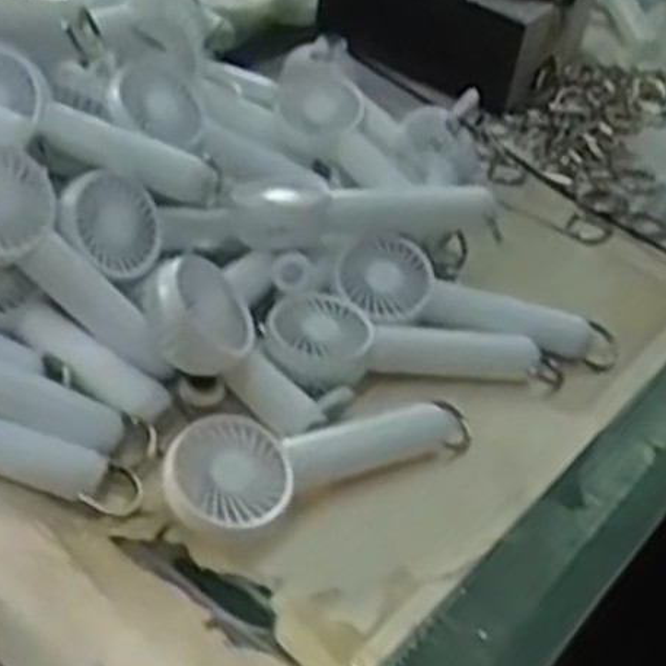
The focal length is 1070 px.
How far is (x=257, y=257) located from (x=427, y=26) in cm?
29.8

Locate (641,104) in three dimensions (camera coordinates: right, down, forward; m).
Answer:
(0.246, -0.182, 0.850)

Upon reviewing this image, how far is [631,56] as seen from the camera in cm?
89.8

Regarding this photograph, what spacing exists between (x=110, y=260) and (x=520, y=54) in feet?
1.274

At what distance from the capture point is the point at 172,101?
1.987 ft

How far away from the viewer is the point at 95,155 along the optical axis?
572 mm

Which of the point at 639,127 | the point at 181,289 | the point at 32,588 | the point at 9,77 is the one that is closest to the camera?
the point at 32,588

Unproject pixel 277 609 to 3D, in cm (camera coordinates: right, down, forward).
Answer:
(-2.4, 12.0, 46.5)

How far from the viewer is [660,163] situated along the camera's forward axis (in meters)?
0.809

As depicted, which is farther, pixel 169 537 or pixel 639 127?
pixel 639 127

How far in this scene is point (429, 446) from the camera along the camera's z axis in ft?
1.784

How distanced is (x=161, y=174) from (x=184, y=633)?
24.5cm

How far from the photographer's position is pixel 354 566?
19.12 inches

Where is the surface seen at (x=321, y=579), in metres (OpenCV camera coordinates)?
(-0.005, 0.111, 0.481)

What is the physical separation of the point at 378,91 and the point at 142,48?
8.58 inches

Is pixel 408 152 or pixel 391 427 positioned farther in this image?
pixel 408 152

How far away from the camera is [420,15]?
0.802 meters

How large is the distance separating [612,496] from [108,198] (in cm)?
29.9

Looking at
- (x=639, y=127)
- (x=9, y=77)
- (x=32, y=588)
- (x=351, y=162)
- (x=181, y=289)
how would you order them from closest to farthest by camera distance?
(x=32, y=588) → (x=181, y=289) → (x=9, y=77) → (x=351, y=162) → (x=639, y=127)

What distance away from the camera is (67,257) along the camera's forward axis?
1.754 ft

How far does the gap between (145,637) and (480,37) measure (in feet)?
1.707

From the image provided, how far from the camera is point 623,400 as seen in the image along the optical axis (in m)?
0.590
